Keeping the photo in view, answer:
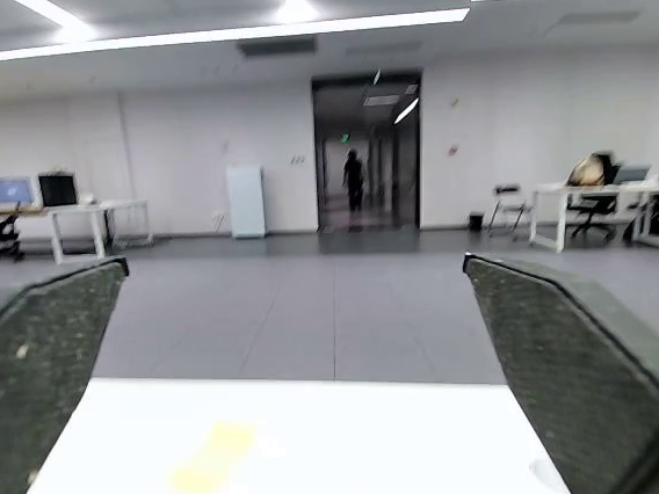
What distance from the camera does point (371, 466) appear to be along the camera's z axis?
0.340m

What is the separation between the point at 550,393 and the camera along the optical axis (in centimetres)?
6.7

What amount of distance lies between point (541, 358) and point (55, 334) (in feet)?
0.308

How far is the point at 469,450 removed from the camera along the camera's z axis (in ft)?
1.184

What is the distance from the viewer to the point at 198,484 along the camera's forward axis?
31.8cm

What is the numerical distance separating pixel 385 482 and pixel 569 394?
32.3 centimetres

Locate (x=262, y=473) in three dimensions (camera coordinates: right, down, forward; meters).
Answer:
(-0.064, 0.218, 0.331)

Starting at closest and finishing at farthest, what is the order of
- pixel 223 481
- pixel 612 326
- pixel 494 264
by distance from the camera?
pixel 612 326 < pixel 494 264 < pixel 223 481

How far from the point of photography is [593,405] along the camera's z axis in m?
0.056

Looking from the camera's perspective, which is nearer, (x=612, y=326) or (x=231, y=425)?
(x=612, y=326)

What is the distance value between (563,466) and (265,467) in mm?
342

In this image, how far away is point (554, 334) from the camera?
0.065m

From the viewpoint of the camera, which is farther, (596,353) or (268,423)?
(268,423)

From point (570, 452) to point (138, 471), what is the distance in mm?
400

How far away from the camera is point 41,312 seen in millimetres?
62

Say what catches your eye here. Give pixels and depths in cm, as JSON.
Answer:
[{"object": "yellow note", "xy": [215, 472], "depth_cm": 33.1}]

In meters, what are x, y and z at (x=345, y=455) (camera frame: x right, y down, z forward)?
(0.016, 0.211, 0.353)

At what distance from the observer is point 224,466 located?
338 mm
